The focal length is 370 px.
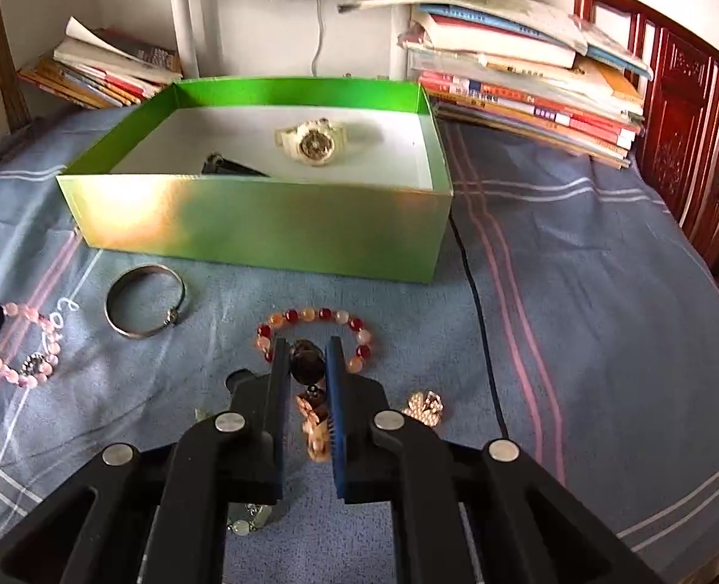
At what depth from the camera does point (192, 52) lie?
0.472 m

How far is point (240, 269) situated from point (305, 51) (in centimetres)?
49.2

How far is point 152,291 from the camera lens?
9.12 inches

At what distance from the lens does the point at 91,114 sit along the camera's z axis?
1.444 ft

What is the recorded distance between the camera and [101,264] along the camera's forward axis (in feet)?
0.798

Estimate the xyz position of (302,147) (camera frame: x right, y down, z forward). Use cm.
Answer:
(-5.1, -13.4, 32.4)

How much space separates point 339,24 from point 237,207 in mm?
489

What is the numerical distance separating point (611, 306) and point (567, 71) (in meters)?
0.277

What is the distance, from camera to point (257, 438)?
0.076 m

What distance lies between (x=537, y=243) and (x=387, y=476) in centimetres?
26.6

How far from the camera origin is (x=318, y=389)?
0.128 m

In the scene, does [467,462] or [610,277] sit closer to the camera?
[467,462]

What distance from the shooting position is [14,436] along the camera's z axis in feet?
0.466

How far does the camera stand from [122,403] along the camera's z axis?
0.175 m

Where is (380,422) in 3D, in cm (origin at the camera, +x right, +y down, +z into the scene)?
(0.5, 2.9, 8.1)

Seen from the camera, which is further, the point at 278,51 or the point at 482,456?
the point at 278,51

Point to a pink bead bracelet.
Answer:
[25, 351]

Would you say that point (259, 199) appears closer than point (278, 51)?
Yes
